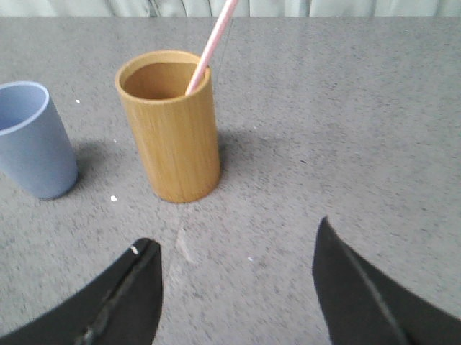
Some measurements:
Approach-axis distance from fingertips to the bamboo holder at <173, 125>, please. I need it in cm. About 18.8 centimeters, forward only.
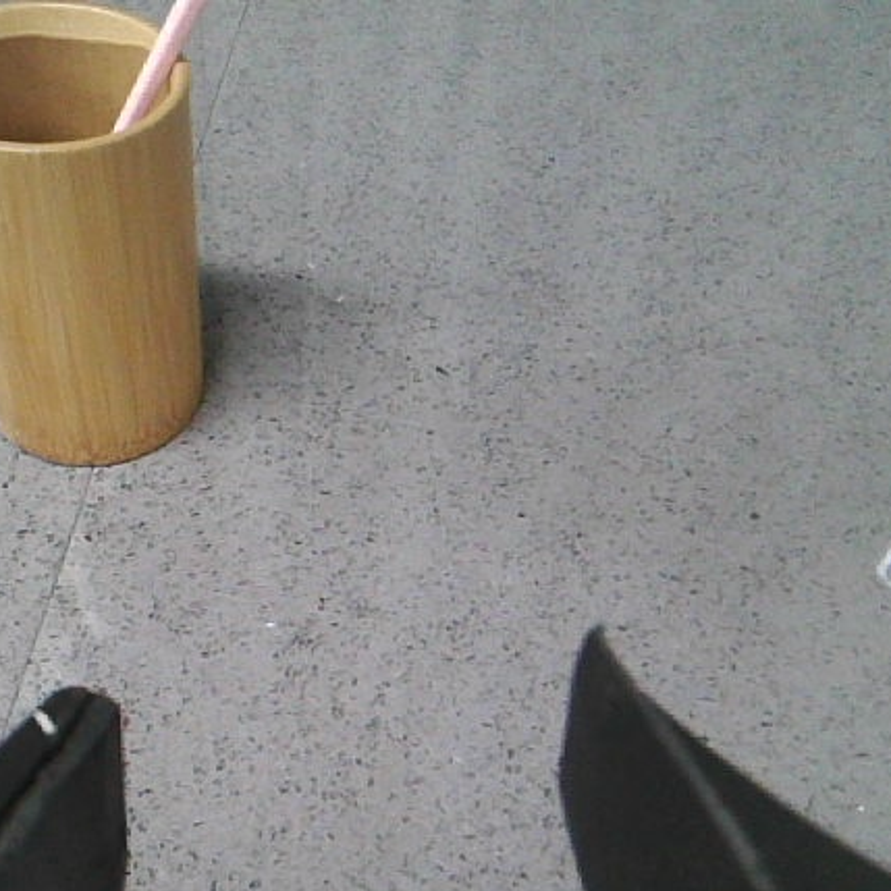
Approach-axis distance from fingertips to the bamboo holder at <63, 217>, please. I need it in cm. About 19.3 centimeters, forward only.
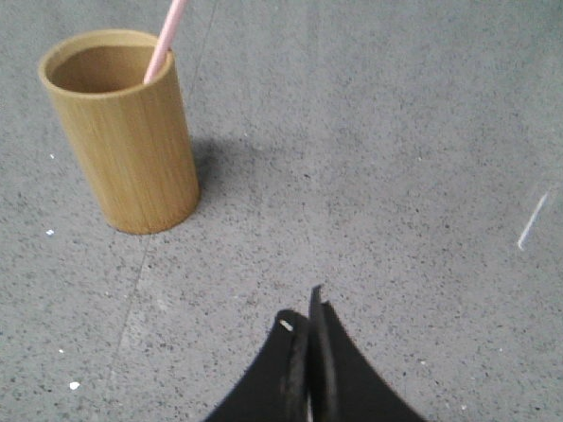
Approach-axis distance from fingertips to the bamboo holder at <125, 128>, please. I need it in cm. About 19.4 centimeters, forward only.
